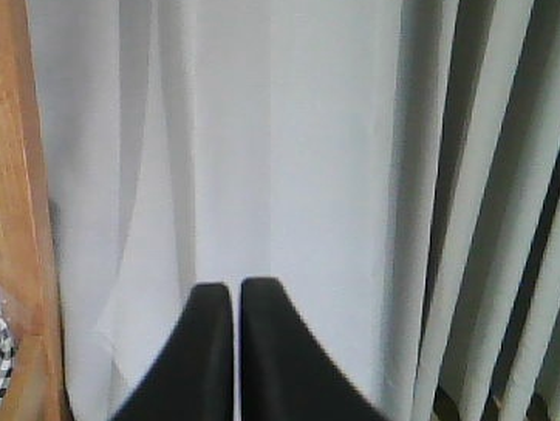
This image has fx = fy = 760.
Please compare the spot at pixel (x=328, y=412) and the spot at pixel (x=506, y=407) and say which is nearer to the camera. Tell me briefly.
Closer: the spot at pixel (x=328, y=412)
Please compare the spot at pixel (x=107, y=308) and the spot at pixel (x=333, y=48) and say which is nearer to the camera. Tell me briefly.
Closer: the spot at pixel (x=333, y=48)
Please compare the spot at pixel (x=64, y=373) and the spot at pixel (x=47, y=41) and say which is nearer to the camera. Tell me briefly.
Closer: the spot at pixel (x=47, y=41)
